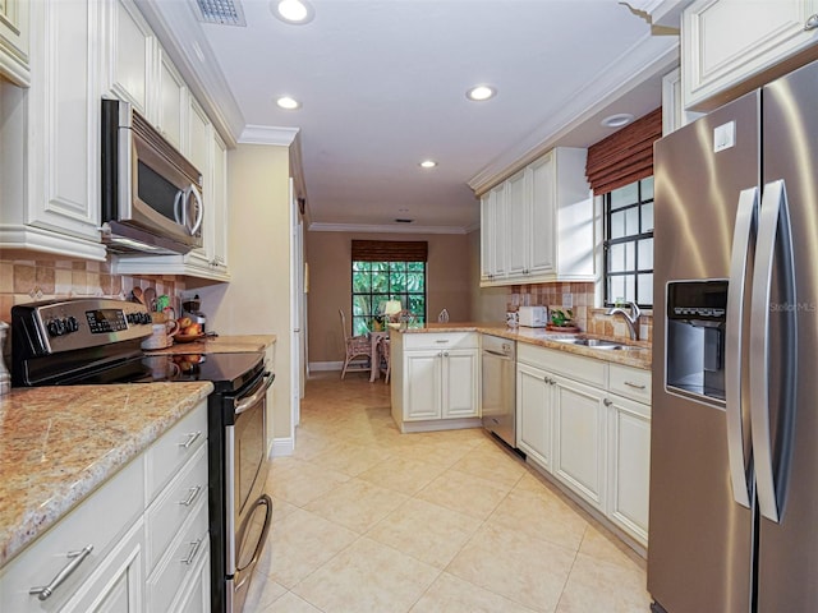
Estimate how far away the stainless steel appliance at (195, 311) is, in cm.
298.0
